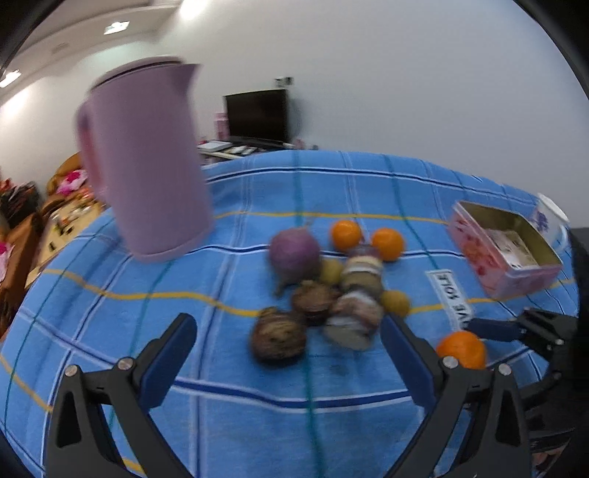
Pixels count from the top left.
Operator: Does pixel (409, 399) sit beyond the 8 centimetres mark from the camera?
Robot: yes
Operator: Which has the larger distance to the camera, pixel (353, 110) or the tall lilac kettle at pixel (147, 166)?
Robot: Pixel (353, 110) is deeper.
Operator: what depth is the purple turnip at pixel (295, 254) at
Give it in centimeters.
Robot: 18.1 centimetres, roughly.
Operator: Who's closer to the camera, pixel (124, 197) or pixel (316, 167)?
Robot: The closer one is pixel (124, 197).
